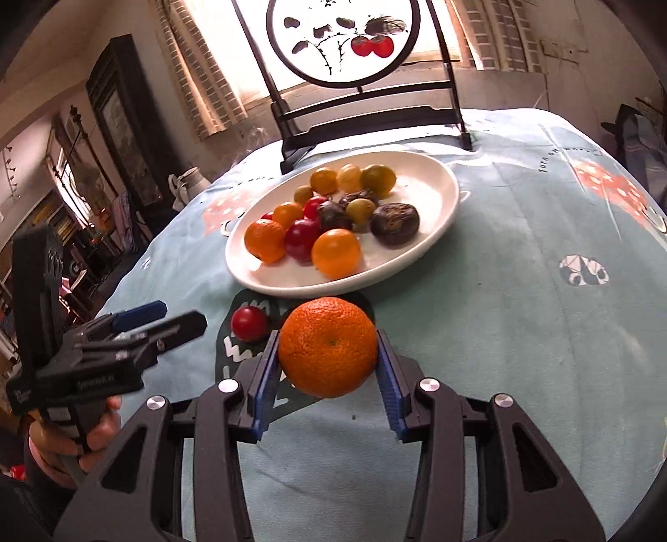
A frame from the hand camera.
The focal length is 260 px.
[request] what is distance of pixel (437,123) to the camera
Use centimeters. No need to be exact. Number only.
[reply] 38
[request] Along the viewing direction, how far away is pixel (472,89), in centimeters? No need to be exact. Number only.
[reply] 71
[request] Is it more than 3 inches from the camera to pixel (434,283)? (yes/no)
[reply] yes
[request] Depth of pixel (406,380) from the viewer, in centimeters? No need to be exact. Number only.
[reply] 8
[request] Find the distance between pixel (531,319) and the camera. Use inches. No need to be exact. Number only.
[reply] 5
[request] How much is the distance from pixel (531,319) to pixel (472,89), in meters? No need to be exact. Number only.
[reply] 1.05
